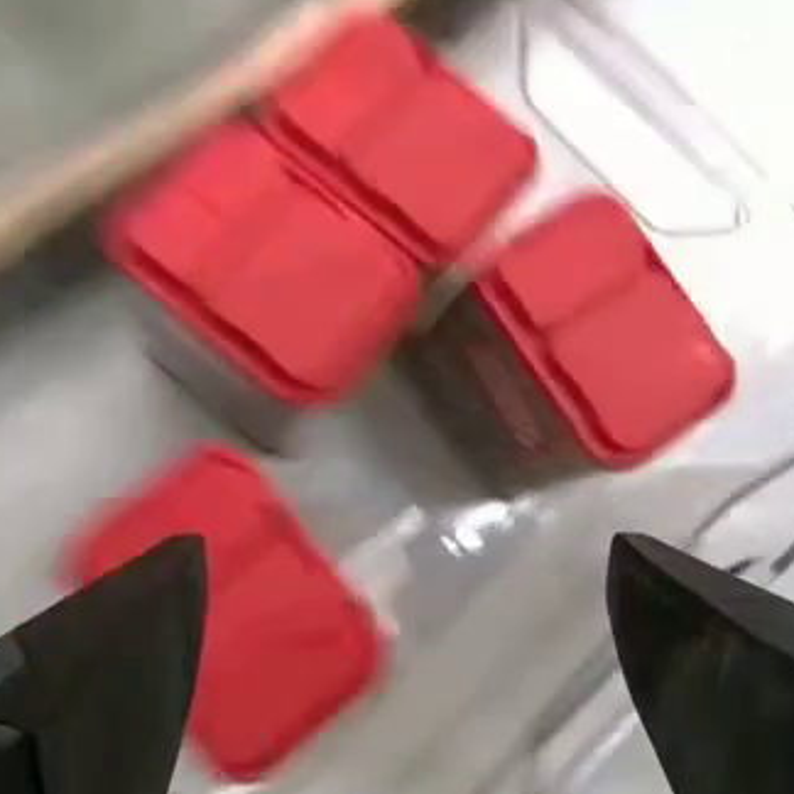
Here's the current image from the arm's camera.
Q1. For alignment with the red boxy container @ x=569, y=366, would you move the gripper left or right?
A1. Right.

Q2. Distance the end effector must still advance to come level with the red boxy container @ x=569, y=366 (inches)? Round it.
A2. 3 inches.

